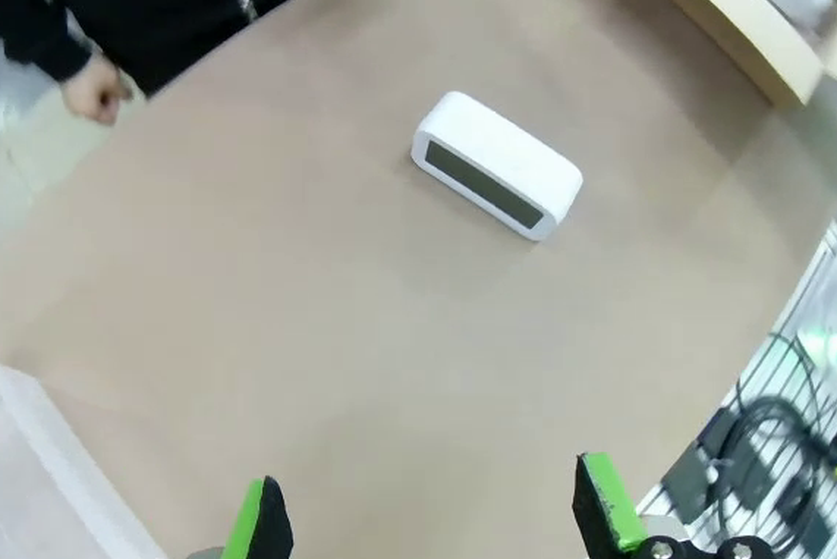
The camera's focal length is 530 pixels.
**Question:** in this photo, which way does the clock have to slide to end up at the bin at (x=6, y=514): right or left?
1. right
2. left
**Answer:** 2.

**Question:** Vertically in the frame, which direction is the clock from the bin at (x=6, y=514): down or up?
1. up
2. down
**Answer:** 1.

